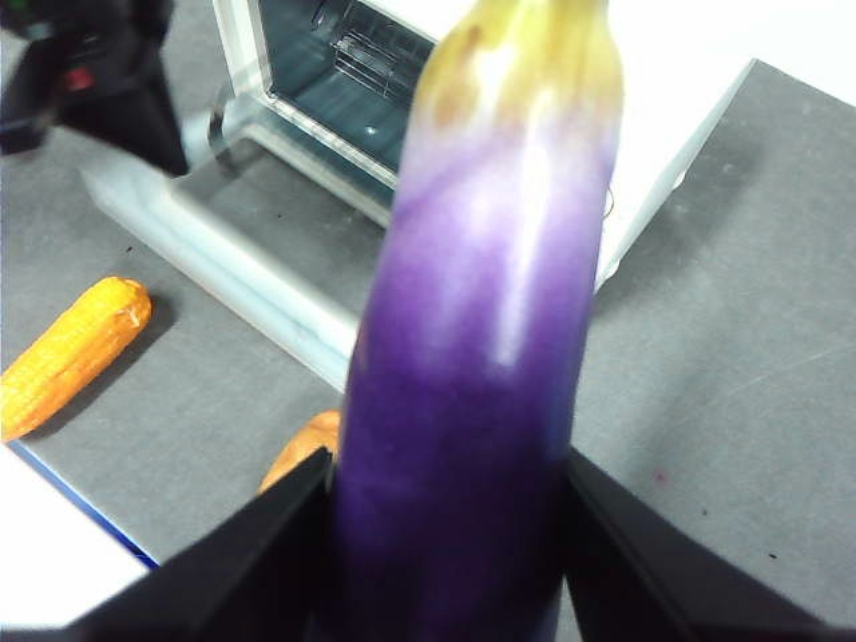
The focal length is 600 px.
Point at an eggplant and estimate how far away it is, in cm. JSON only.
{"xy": [482, 363], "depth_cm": 8.2}
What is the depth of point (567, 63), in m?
0.085
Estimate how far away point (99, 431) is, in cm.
42.0
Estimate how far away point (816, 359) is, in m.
0.512
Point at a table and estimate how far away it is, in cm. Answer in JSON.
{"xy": [749, 376], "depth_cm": 49.7}
